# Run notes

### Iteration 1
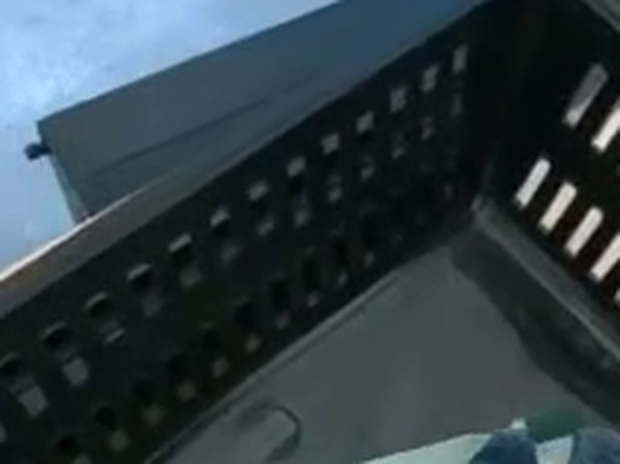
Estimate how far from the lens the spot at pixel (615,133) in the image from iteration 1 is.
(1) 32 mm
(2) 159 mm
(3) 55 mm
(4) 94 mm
2

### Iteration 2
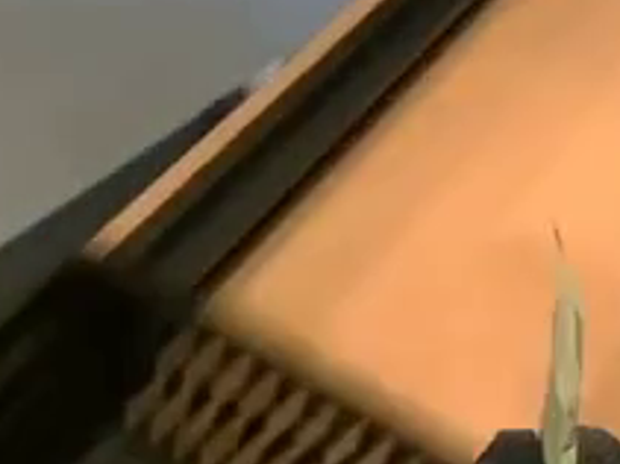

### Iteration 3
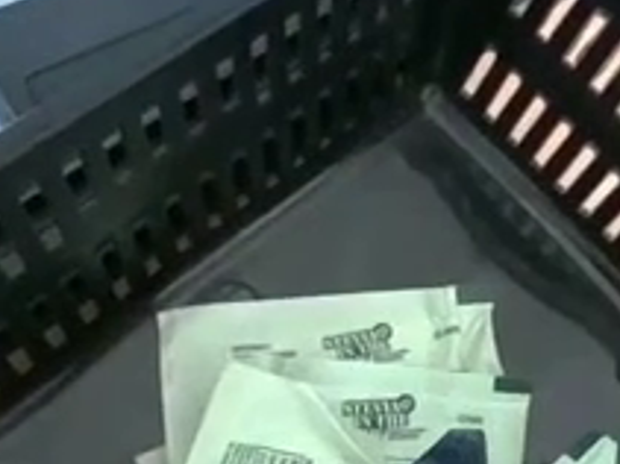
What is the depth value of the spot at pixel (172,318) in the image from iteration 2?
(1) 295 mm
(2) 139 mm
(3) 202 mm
3

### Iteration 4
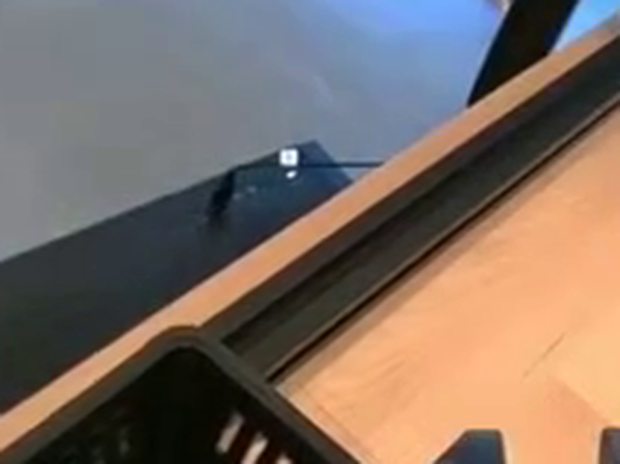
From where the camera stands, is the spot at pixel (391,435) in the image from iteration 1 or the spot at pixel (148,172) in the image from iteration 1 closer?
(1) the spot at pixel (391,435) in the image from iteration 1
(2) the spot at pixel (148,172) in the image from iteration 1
1

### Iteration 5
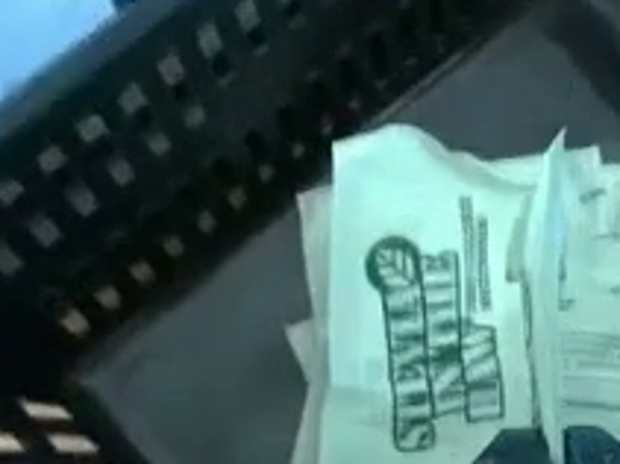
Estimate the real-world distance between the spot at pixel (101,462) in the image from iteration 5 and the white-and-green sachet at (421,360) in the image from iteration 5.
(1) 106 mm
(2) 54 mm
2
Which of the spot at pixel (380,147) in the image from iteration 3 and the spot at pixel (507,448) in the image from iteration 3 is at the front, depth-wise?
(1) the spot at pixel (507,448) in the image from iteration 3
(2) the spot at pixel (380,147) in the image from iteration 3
1
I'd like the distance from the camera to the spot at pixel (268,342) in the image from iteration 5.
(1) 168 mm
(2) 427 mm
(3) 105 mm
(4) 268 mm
1
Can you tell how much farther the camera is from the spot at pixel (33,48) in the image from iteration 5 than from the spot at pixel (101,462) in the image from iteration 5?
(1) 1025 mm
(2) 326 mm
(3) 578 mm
1
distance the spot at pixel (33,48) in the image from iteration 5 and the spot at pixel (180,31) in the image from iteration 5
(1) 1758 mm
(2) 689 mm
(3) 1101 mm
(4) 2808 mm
3
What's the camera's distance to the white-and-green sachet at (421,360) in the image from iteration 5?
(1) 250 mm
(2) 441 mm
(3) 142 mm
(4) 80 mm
3
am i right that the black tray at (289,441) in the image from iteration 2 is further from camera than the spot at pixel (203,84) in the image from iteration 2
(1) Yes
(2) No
2
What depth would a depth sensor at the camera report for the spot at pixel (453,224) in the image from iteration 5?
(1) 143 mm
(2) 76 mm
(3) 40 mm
1
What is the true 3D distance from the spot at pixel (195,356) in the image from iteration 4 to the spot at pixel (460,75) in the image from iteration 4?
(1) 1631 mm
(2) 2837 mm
1
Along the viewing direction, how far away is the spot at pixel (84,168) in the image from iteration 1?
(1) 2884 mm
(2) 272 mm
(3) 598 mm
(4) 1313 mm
3
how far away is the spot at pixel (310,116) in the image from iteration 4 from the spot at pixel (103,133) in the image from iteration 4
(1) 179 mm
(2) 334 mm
2
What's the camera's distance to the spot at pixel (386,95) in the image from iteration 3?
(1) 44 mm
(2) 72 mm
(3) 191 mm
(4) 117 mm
3
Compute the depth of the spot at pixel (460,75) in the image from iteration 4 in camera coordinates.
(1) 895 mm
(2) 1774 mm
2
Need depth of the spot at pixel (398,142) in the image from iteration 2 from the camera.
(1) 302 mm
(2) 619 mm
1
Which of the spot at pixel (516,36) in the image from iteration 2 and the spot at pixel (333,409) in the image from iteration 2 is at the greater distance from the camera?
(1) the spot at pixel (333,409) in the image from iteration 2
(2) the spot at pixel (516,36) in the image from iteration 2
2
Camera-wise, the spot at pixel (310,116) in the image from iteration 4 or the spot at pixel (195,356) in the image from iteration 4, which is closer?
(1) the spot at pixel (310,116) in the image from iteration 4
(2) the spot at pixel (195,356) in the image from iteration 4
2
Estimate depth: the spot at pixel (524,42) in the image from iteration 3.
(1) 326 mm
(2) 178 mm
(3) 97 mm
2
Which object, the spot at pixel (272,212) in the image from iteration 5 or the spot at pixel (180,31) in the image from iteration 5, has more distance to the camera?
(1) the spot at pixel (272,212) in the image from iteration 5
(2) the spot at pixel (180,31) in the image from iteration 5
1
